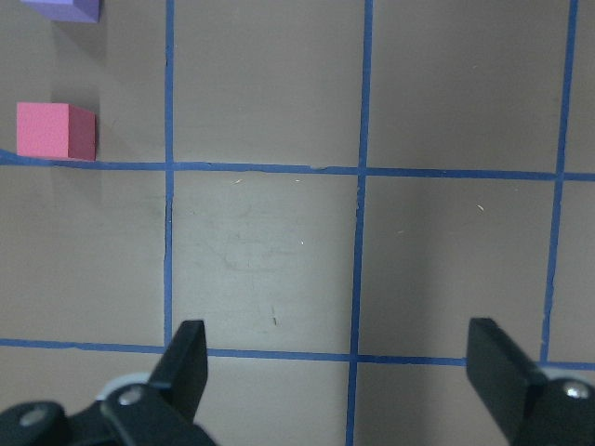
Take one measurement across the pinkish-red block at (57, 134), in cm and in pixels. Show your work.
Real span ≈ 6.1 cm
Opposite edges: (57, 102), (57, 158)
Span in pixels = 158 - 102 = 56 px
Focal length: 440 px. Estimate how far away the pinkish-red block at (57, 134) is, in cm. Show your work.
Depth = focal length × real span / span in pixels = 440 × 6.1 / 56 = 47.9 cm
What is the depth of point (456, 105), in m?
0.524
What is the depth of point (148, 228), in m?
0.548
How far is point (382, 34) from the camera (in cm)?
51.8
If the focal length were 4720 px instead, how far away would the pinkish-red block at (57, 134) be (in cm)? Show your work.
Depth = focal length × real span / span in pixels = 4720 × 6.1 / 56 = 514.1 cm
